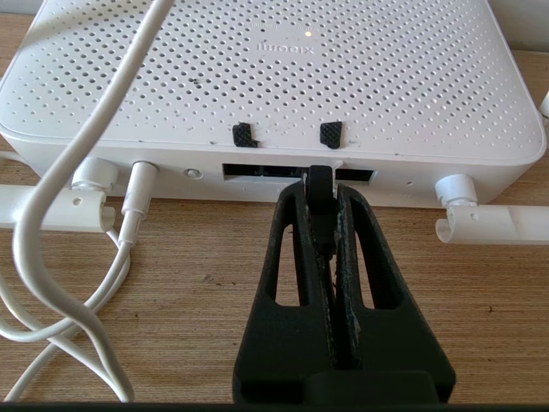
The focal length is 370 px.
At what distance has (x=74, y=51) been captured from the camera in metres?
0.143

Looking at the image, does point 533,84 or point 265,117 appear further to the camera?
point 533,84

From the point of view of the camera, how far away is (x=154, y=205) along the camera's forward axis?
5.99 inches

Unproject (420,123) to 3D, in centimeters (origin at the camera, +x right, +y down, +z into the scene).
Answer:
(5.2, -2.9, 13.1)

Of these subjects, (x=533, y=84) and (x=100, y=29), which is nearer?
(x=100, y=29)

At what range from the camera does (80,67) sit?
0.141m

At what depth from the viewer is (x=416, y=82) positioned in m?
0.141

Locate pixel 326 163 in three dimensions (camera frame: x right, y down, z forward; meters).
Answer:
(0.018, -0.015, 0.129)

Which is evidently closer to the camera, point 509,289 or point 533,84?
point 509,289

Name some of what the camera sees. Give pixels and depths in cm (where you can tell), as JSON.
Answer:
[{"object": "router", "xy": [277, 86], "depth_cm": 13.9}, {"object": "ethernet cable", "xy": [318, 175]}]

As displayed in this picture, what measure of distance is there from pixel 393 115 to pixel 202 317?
0.323ft

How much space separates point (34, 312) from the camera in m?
0.129

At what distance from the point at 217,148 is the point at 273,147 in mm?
19

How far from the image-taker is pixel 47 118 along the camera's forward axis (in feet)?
0.420

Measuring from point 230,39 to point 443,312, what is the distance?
0.133 m

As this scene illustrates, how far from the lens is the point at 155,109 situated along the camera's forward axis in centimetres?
13.1

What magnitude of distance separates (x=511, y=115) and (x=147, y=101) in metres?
0.132

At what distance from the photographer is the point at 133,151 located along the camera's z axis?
0.126 meters
